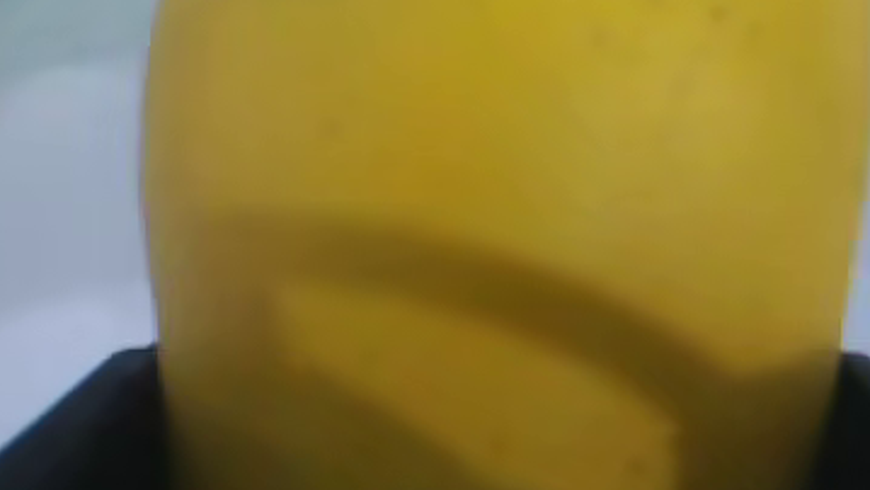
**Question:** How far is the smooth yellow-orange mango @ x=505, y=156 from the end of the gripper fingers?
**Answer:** 4.9 centimetres.

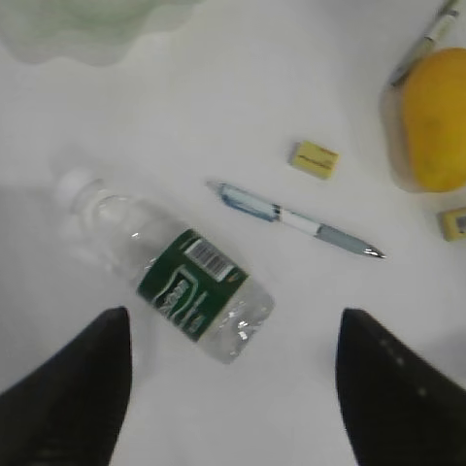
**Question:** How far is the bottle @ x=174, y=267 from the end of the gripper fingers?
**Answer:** 19.2 centimetres.

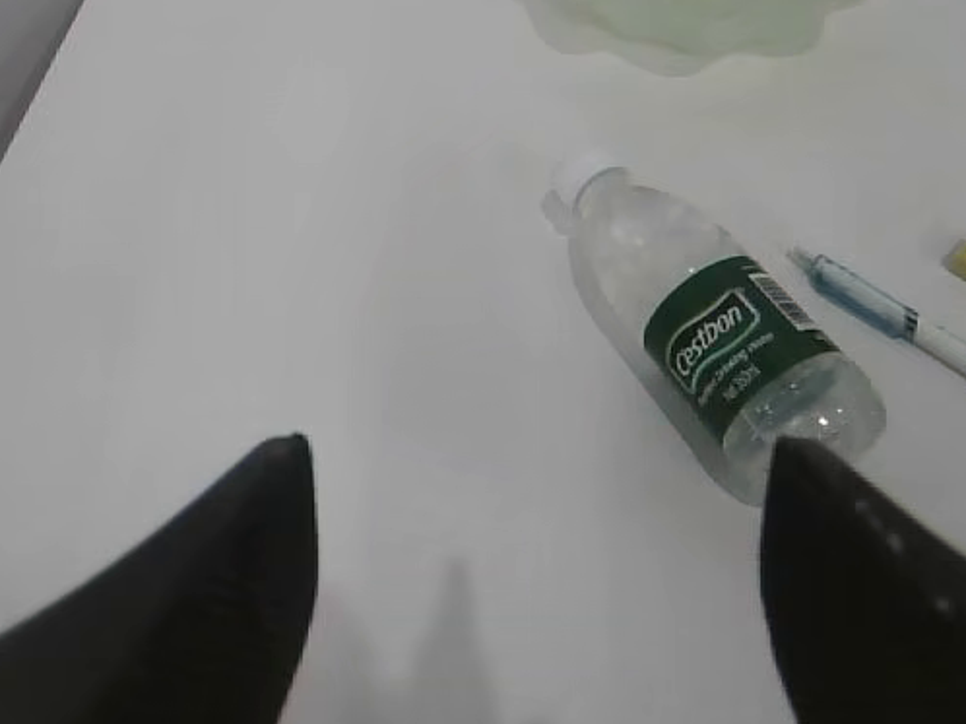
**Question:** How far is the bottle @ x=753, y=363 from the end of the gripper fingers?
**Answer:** 24.3 centimetres.

